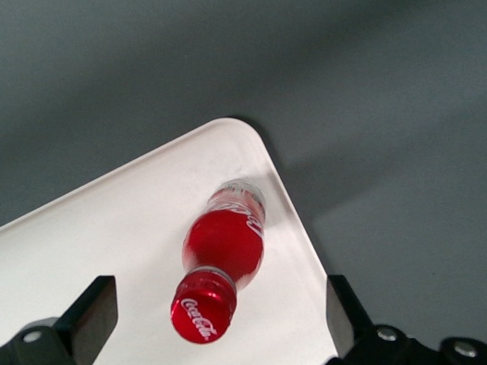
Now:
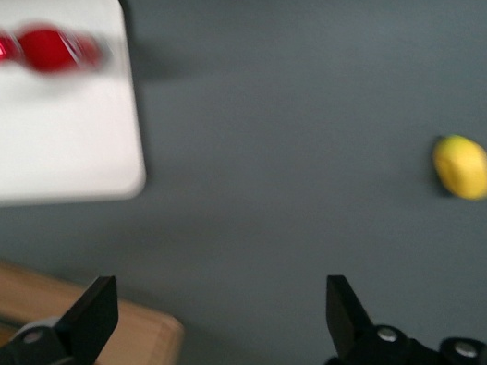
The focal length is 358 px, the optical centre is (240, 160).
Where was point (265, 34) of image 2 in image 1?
[456, 93]
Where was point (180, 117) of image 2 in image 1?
[379, 242]
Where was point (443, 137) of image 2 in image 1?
out of view
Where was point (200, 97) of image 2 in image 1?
[397, 206]
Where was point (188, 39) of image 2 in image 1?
[356, 140]
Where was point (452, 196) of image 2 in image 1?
out of view
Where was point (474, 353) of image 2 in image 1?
on the gripper
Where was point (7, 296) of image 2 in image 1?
out of view
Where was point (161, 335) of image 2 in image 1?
out of view
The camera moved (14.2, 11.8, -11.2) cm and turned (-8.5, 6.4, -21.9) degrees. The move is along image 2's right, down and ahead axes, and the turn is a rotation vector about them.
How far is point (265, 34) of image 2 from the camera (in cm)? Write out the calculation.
Match in image 1: (456, 93)
Lens distortion: small
Corrected for the turn = (456, 93) rotated by (8.5, -6.4, 21.9) degrees = (428, 120)
Parallax in x = 428 − 265 = 163 px
Pixels from centre = 428 − 240 = 188 px
Depth = (focal length × move right − pixels from centre × move ahead) ÷ parallax = (358 × 14.2 − 188 × (-11.2)) ÷ 163 = (5083.6 − (-2105.6)) ÷ 163 = 7189.2 ÷ 163 = 44.1 cm
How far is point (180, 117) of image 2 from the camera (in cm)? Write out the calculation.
Match in image 1: (379, 242)
Lens distortion: small
Corrected for the turn = (379, 242) rotated by (8.5, -6.4, 21.9) degrees = (304, 223)
Parallax in x = 304 − 180 = 124 px
Pixels from centre = 304 − 240 = 64 px
Depth = (focal length × move right − pixels from centre × move ahead) ÷ parallax = (358 × 14.2 − 64 × (-11.2)) ÷ 124 = (5083.6 − (-716.8)) ÷ 124 = 5800.4 ÷ 124 = 46.8 cm
